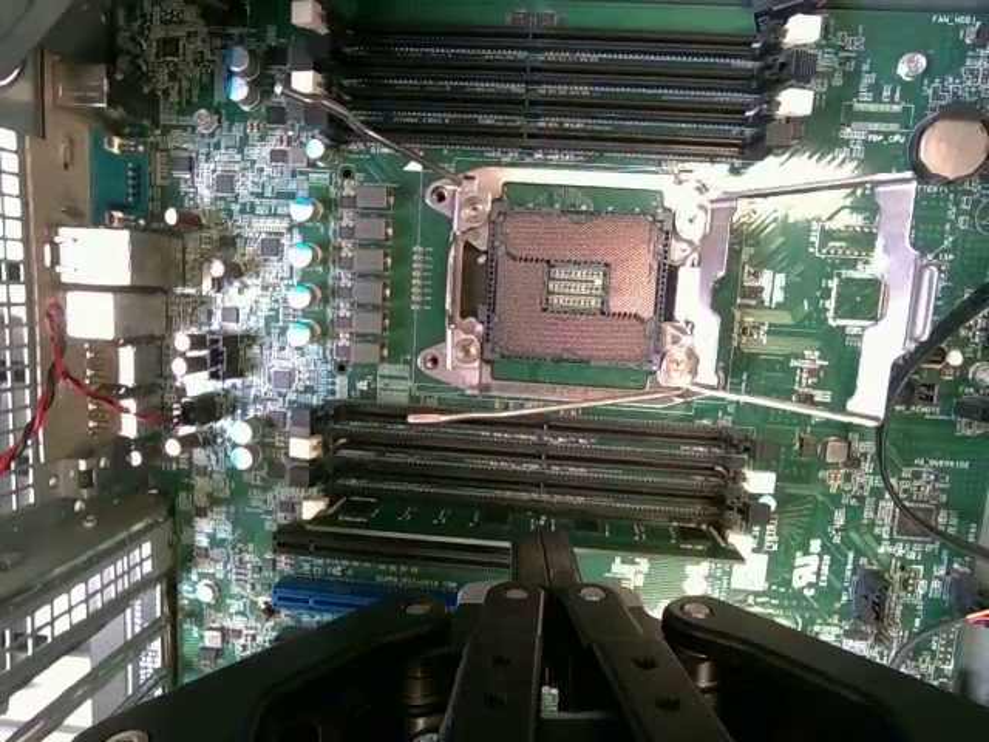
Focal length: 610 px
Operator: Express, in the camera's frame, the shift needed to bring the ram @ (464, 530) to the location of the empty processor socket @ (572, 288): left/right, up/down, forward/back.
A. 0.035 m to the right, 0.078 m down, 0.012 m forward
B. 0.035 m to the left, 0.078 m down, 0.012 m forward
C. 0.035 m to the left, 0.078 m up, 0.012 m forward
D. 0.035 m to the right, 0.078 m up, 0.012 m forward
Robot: D
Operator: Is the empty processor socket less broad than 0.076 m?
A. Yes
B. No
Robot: A
